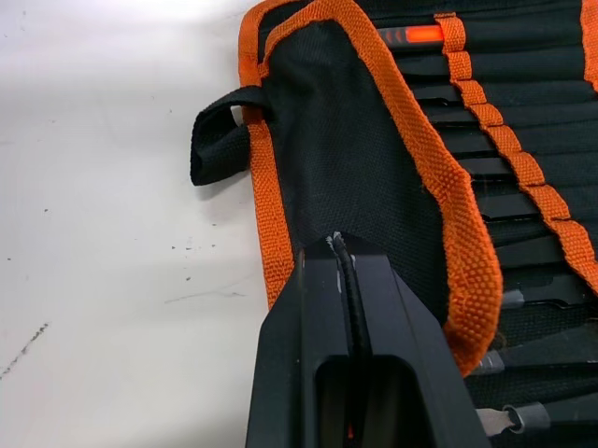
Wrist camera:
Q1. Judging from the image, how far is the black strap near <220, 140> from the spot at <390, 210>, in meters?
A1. around 0.062 meters

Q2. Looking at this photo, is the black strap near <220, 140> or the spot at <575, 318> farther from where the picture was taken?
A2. the black strap near <220, 140>

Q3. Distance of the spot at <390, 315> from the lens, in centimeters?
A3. around 6.3 centimeters

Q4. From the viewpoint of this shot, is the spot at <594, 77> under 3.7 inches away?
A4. nope

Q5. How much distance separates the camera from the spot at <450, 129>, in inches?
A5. around 5.4 inches

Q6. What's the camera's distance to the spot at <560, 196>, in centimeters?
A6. around 12.0 centimeters

